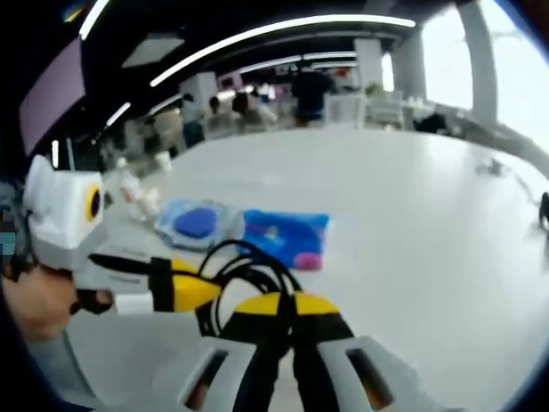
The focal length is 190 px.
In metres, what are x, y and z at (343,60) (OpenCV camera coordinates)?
(1.912, -4.207, 3.948)

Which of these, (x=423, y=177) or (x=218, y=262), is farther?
(x=423, y=177)

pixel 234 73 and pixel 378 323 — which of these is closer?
pixel 378 323

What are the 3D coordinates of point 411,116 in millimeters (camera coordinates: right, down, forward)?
(2071, -1402, 2090)

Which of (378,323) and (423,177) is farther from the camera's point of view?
(423,177)

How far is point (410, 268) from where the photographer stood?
0.620 ft

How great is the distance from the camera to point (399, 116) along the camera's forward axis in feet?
7.34

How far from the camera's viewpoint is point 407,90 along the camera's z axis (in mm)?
3329

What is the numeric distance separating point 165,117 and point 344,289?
19.846 feet

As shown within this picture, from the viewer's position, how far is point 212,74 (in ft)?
14.90

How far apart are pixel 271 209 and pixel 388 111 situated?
3006 millimetres

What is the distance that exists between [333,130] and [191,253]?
0.82 metres

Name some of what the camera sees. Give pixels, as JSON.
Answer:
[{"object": "cable", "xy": [250, 262]}]

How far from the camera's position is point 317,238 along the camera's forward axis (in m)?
0.25

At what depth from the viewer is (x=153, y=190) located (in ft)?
1.24

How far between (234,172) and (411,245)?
49.8 centimetres

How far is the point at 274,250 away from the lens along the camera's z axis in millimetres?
260

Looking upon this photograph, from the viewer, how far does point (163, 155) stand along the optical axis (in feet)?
2.52
